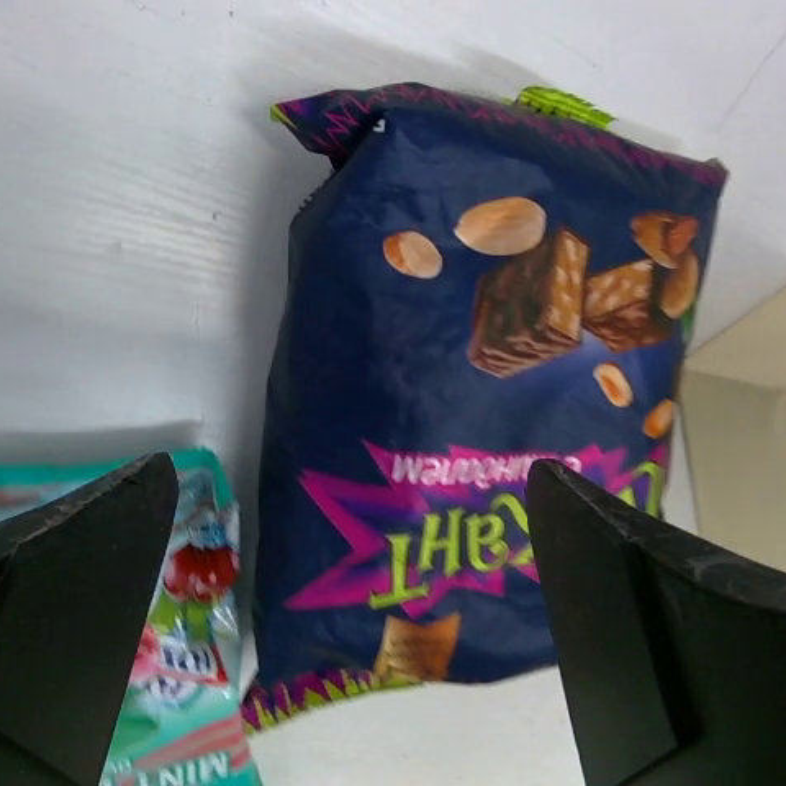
How far forward until the jaws are level with the dark blue-purple chip bag at [482, 393] in centimetres? Tell me briefly.
4.1 cm more.
How far laterally do the gripper fingers have to travel to be aligned with the dark blue-purple chip bag at [482, 393] in centimetres? Tell me briefly.
3.8 cm right, roughly.
